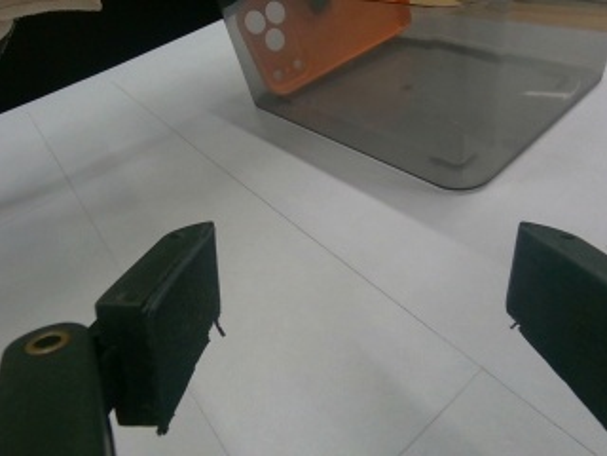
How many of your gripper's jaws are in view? Two.
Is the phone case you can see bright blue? No, it's orange.
The surface at (236, 405) is it farther from camera than the case at (332, 37)? Return a boolean. False
Depth of the surface at (416, 270) from the viewer? 19.4 centimetres
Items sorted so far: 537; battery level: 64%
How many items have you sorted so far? 537 items.
Tell which is farther away: the surface at (312, 432) or the spot at (456, 114). The spot at (456, 114)
Which is closer to where the photo was taken from, the surface at (554, 432) or the surface at (334, 384)? The surface at (554, 432)
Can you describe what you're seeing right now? I see my two dark gripper jaws over a white surface with thin lines, with a grey see-through container holding an orange phone case beyond them.
